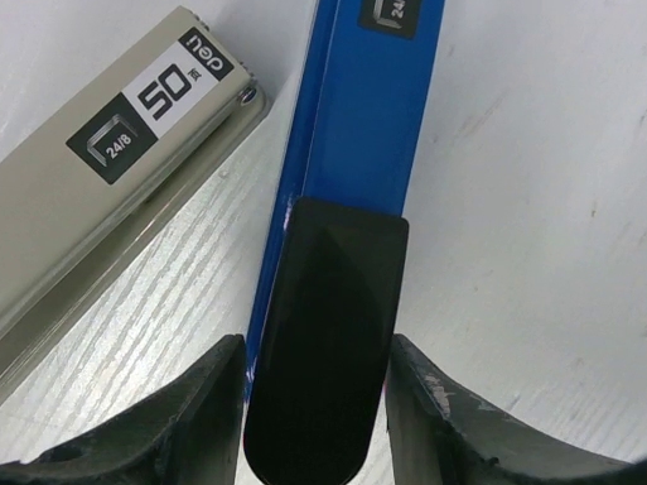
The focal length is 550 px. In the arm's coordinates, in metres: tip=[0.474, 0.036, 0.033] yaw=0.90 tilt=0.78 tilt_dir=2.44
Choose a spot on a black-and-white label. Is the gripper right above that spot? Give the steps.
Black-and-white label: pixel (110, 143)
Spot straight below the gripper: (314, 346)
Offset right in the image ≈ -0.045 m
Offset up in the image ≈ 0.051 m
Image right, in the arm's axes = (cos(yaw), sin(yaw)) = (cos(0.90), sin(0.90)) = (0.622, 0.783)
Image up, in the arm's axes = (-sin(yaw), cos(yaw)) = (-0.783, 0.622)
Move = offset right × image right + offset up × image up = -0.045 × (0.622, 0.783) + 0.051 × (-0.783, 0.622) = (-0.068, -0.004) m
Target = tip + move = (0.474, 0.036) + (-0.068, -0.004) = (0.406, 0.032) m
Length of the move = √((-0.068)² + (-0.004)²) = 0.068 m
Lined up (within 0.02 m)? 0.068 ≥ 0.02, so no
